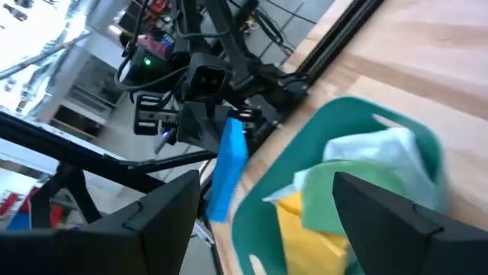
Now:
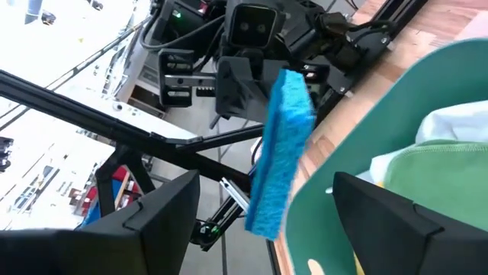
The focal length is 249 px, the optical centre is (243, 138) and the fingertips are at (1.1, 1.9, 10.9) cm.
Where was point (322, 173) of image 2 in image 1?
[260, 187]
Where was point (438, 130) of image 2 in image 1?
[334, 152]
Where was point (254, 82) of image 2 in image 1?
[208, 121]
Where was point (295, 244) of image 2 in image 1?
[239, 242]
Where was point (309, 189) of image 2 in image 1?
[249, 200]
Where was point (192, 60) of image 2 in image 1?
[161, 100]
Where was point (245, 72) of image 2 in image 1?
[202, 114]
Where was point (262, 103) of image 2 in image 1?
[214, 137]
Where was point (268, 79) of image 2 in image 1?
[218, 119]
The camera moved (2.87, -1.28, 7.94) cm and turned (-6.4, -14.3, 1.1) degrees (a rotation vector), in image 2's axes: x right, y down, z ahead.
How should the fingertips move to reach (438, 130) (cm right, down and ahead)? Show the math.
In image 1: (334, 152)
Lens distortion: small, but the shift is too small to rely on once the turn is undone
Depth by eye ≈ 23.2 cm
Right of the camera ≈ 18.4 cm
Down from the camera ≈ -0.8 cm
From the fingertips = (right, down, depth) - fingertips = (18.4, -0.8, 23.2) - (1.1, 1.9, 10.9) = (17.3, -2.7, 12.3) cm
Between the fingers? no
